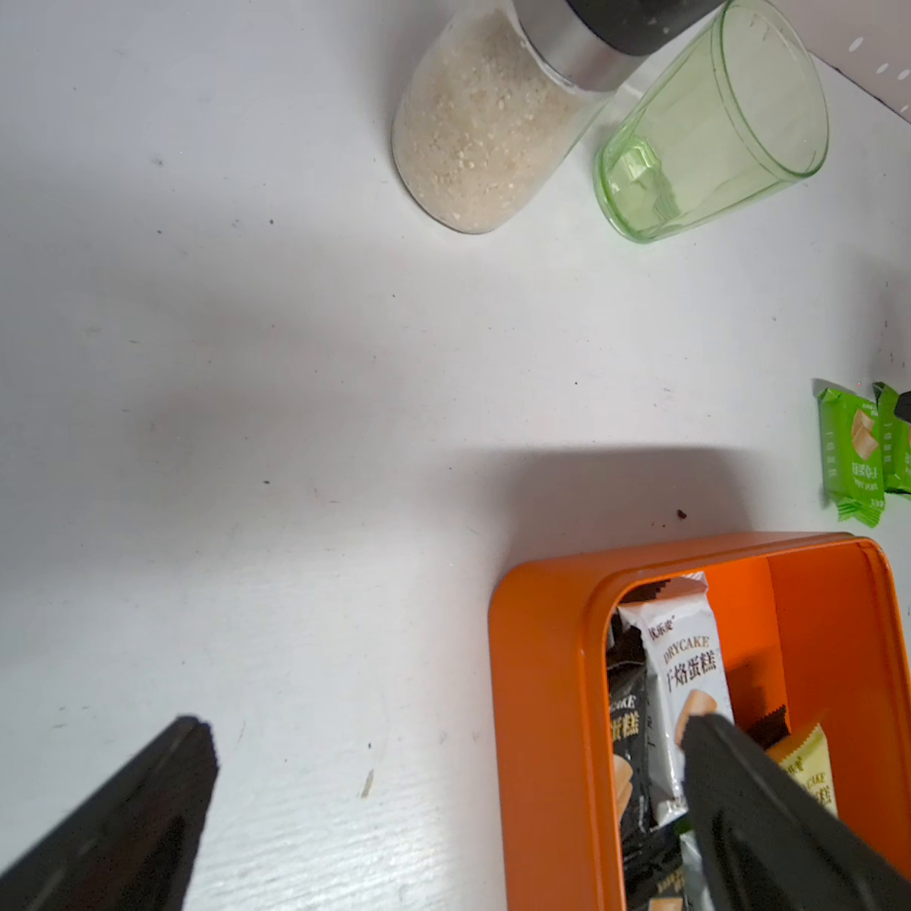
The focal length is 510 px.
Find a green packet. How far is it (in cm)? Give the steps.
Position in the image: (847, 412)
Edge pixels: (847, 393), (857, 518)
Size in the image = √((857 - 847)² + (518 - 393)²) = 125 px
Real size ≈ 7.5 cm
Depth = focal length · real size / size in the image = 510 · 7.5 / 125 = 30.6 cm
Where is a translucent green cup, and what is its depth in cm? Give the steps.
Position in the image: (720, 137)
Edge pixels: (656, 82), (775, 191)
Size in the image = √((775 - 656)² + (191 - 82)²) = 161 px
Real size ≈ 6.6 cm
Depth = focal length · real size / size in the image = 510 · 6.6 / 161 = 20.9 cm
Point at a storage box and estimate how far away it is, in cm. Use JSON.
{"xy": [802, 593], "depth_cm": 27.0}
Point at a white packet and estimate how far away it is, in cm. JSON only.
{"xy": [675, 621], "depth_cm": 20.2}
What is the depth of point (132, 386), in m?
0.156
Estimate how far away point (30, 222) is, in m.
0.149
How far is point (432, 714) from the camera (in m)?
0.187
